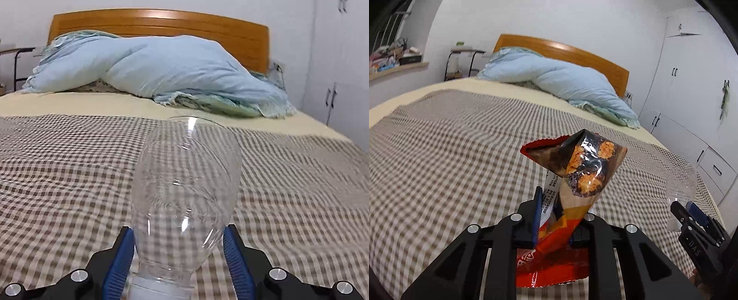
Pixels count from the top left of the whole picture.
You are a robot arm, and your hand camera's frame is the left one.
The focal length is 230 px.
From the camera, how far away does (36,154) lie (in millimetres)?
359

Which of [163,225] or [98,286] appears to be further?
[163,225]

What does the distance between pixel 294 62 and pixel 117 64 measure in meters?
1.414

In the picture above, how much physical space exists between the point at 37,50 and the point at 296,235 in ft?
6.520

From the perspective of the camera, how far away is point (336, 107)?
1344 mm

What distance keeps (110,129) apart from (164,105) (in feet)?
1.250

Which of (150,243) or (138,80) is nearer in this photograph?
(150,243)

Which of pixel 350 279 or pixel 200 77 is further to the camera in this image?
pixel 200 77

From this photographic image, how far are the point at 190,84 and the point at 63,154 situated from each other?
0.589 metres

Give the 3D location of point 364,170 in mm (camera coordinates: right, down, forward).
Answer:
(441, 39, 442)

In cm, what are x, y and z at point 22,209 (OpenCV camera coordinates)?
(-19.2, 6.5, 22.0)

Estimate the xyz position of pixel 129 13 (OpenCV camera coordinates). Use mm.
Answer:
(-391, -1008, 1474)

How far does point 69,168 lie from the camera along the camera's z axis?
0.321m

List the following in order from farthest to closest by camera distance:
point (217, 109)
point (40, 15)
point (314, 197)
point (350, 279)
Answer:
point (40, 15) → point (217, 109) → point (314, 197) → point (350, 279)

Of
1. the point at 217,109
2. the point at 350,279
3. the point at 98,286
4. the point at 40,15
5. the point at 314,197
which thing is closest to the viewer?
the point at 98,286

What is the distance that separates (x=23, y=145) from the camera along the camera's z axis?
1.333 ft

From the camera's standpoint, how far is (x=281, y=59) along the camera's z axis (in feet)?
5.486

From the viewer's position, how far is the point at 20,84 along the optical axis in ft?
4.317

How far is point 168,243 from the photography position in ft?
0.355

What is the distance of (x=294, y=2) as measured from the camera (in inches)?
59.27

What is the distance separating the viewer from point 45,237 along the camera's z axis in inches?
7.51

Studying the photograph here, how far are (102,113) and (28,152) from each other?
34.4cm

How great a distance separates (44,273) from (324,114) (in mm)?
1801
